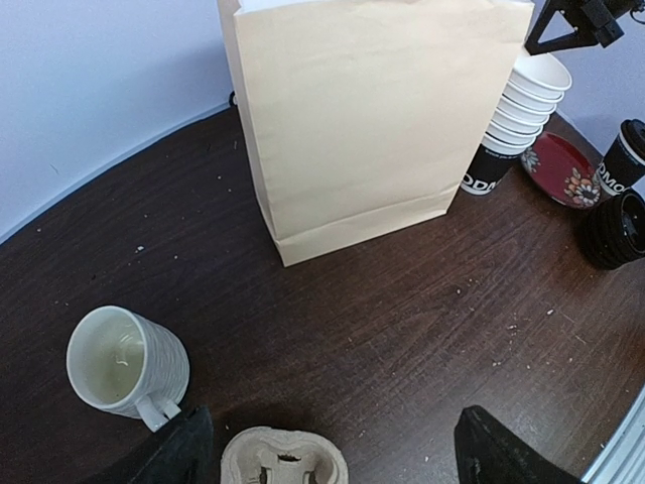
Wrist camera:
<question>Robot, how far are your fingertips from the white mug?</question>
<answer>12.1in.</answer>
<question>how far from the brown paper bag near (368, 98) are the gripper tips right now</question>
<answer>7.5in.</answer>
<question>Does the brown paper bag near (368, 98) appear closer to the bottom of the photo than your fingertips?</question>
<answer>No.</answer>
